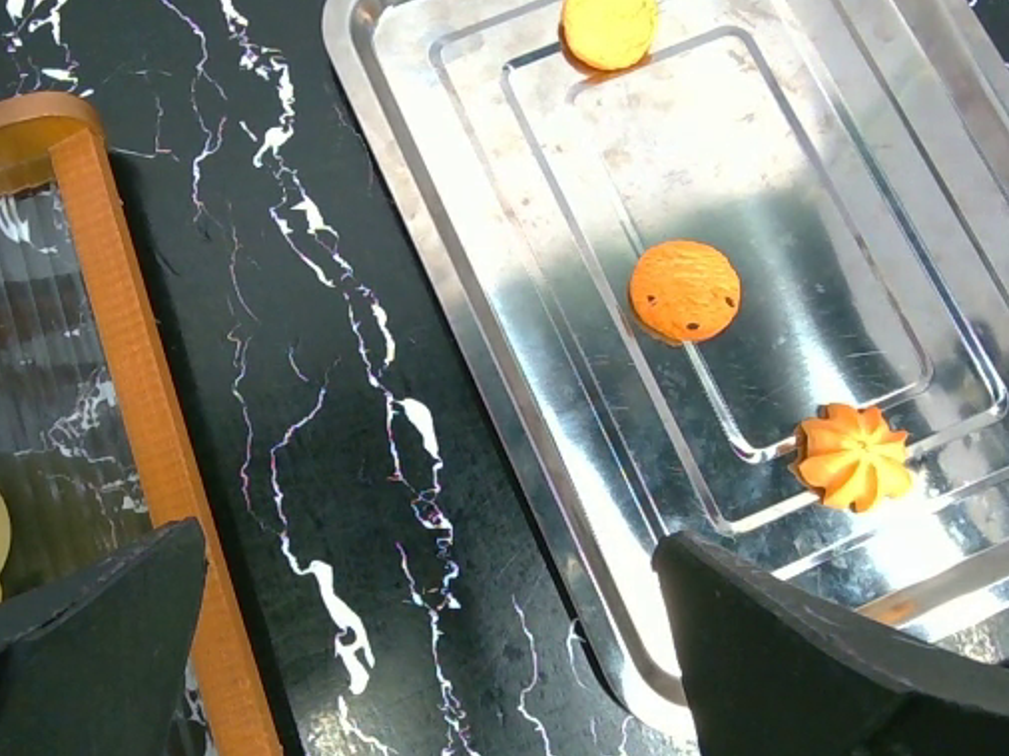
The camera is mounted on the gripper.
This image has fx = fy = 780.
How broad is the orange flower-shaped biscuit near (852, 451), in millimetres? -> About 38 mm across.
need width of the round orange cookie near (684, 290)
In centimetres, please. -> Best guess: 4.4 cm.
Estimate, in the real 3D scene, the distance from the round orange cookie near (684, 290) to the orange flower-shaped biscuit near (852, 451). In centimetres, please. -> I get 8.9 cm.
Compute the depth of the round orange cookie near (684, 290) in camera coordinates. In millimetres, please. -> I'd say 310 mm.
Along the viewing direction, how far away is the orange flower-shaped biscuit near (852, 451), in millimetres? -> Depth: 294 mm.
